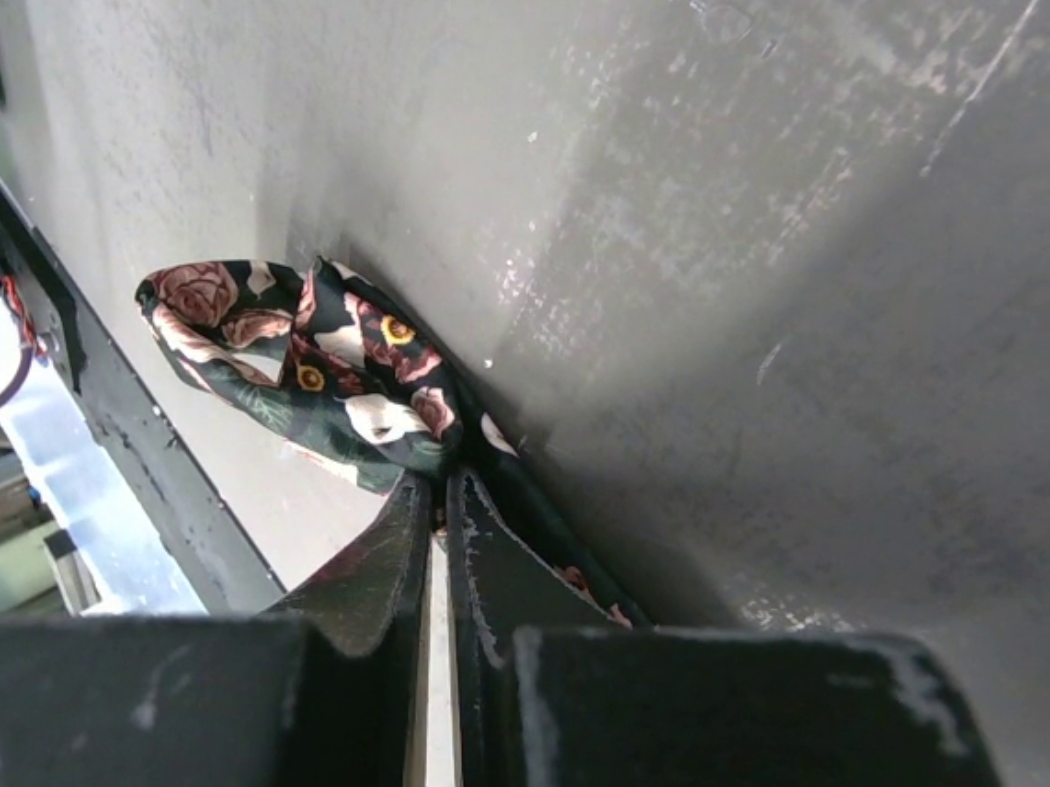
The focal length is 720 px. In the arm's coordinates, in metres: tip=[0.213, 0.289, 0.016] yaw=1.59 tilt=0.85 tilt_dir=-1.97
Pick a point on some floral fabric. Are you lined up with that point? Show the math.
Floral fabric: pixel (365, 394)
Spot straight below the gripper: (463, 466)
Error right in the image ≈ -0.011 m
Error up in the image ≈ 0.020 m
Image right, in the arm's axes = (cos(yaw), sin(yaw)) = (cos(1.59), sin(1.59)) = (-0.019, 1.000)
Image up, in the arm's axes = (-sin(yaw), cos(yaw)) = (-1.000, -0.019)
Move = error right * image right + error up * image up = -0.011 * (-0.019, 1.000) + 0.020 * (-1.000, -0.019) = (-0.020, -0.011) m
Target = tip + move = (0.213, 0.289) + (-0.020, -0.011) = (0.193, 0.278) m
Distance to move = sqrt((-0.020)^2 + (-0.011)^2) = 0.023 m
Lined up (within 0.02 m)? 0.023 >= 0.02, so no
